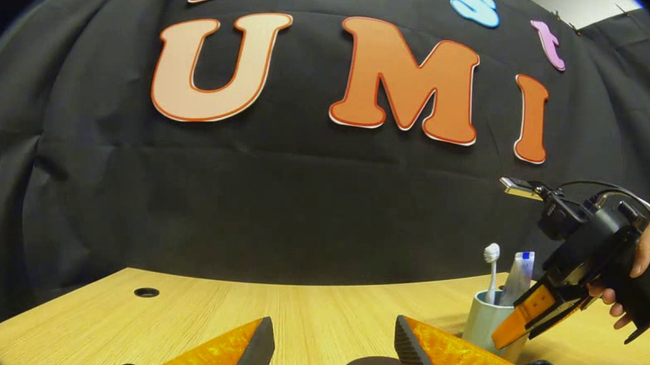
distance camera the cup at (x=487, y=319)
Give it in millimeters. 247
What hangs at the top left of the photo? It is a cream-coloured letter U with an orange edge.
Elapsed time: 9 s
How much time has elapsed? 9 seconds
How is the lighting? The scene is evenly lit and bright enough to see clearly.
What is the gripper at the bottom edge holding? Nothing visible
